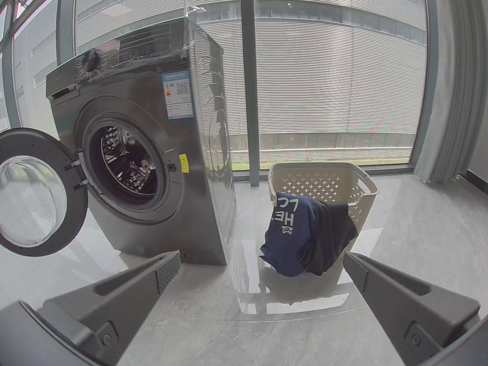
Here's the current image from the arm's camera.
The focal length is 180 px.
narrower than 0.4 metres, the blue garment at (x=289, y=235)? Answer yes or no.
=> Yes.
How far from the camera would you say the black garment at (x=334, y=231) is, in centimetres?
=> 51 centimetres.
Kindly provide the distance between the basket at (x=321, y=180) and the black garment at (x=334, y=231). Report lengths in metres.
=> 0.29 metres.
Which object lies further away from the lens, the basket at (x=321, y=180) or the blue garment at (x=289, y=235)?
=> The basket.
